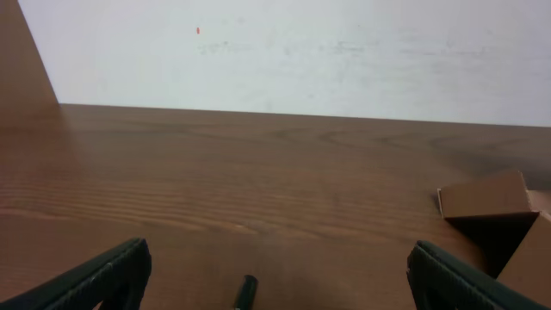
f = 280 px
How far does the hand need to go straight ahead to be even with the cardboard at (498, 211)? A rough figure will do. Write numbers in words.

Six inches.

Lateral offset, tool tip to the cardboard at (498, 211)? A rough figure will do. Write numbers in words.

Eight inches to the right.

